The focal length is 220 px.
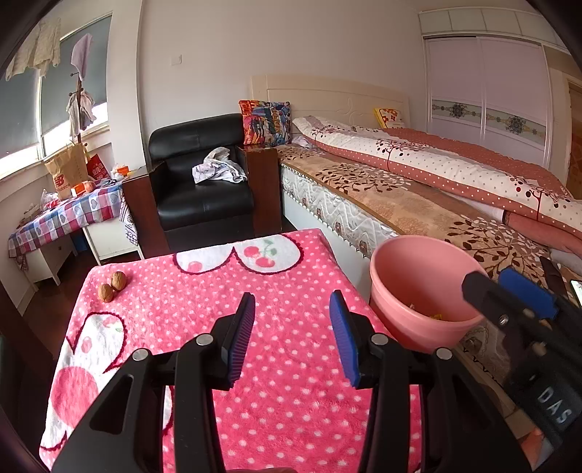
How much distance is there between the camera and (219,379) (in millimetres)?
64

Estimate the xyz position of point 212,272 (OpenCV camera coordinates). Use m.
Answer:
(-0.137, 0.057, 0.370)

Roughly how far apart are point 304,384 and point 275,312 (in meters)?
0.12

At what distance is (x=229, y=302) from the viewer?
1.033ft

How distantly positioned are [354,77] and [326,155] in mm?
1314

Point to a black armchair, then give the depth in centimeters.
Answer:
(204, 185), 123.3 centimeters

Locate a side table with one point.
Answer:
[69,215]

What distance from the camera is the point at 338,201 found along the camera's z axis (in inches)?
31.85

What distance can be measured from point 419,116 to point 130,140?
3.10 meters

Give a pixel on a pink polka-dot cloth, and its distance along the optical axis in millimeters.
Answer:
(284, 349), 246 millimeters

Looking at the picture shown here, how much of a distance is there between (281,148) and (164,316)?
4.514 ft

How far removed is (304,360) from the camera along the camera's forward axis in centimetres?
23.1

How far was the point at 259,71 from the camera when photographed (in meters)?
1.45

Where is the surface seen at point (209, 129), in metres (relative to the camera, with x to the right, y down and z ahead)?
(-0.600, -0.806, 1.425)

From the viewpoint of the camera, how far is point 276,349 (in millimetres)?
246

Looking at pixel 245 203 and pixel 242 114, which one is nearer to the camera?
pixel 245 203

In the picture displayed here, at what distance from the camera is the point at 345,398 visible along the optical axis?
182mm

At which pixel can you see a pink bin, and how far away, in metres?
(422, 291), 0.411 metres

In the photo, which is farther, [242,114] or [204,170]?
[242,114]

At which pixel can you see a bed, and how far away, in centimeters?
(418, 197), 60.0 centimeters

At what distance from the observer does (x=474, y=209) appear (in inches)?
20.07

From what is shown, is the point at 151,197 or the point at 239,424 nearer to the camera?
the point at 239,424
